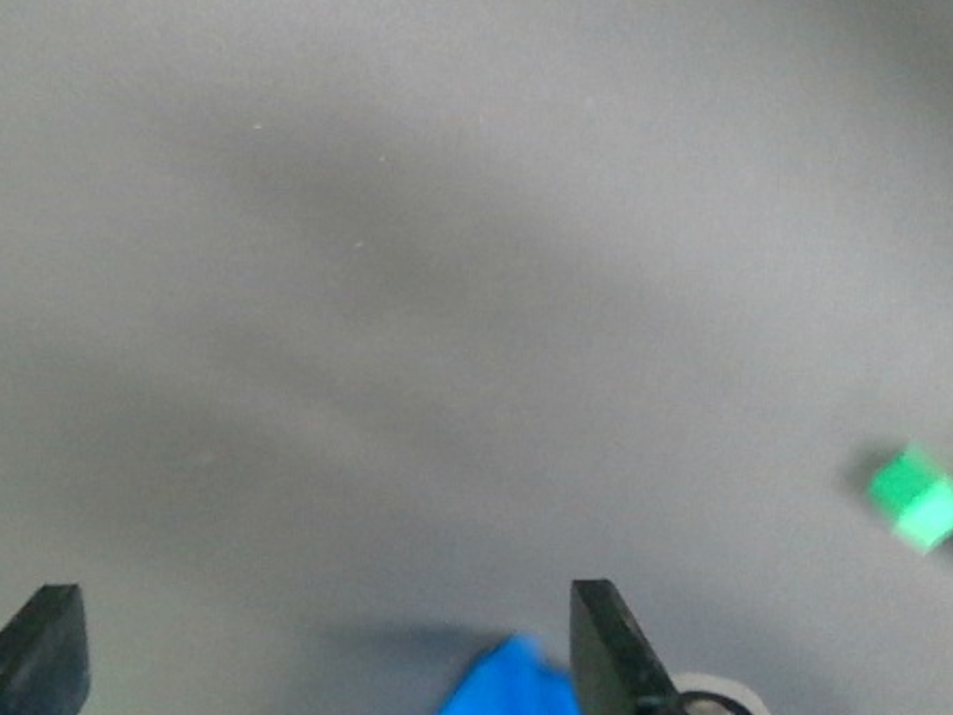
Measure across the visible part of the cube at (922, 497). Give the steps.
Actual size ≈ 4.5 cm
Endpoints: (894, 526), (947, 473)
Apparent size = √((947 - 894)² + (526 - 473)²) = 75 px
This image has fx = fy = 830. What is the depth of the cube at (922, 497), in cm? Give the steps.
Depth = focal length × actual size / apparent size = 830 × 4.5 / 75 = 49.8 cm
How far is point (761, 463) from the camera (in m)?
0.519
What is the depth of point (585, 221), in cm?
44.1
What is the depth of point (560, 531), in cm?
53.3
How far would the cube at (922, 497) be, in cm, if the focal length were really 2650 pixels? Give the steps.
Depth = focal length × actual size / apparent size = 2650 × 4.5 / 75 = 159.0 cm
